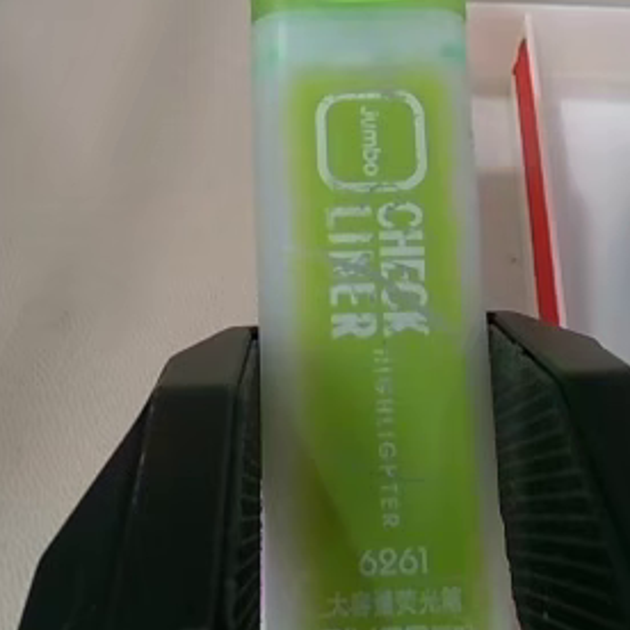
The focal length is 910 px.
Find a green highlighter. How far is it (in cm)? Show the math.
Location: (389, 571)
Endpoints: (260, 264), (477, 249)
Size in the image = √((477 - 260)² + (264 - 249)²) = 218 px
Physical size ≈ 2.2 cm
Distance from the camera = focal length · physical size / size in the image = 910 · 2.2 / 218 = 9.2 cm
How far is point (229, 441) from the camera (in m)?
0.071
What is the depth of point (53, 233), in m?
0.157
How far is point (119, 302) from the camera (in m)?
0.150
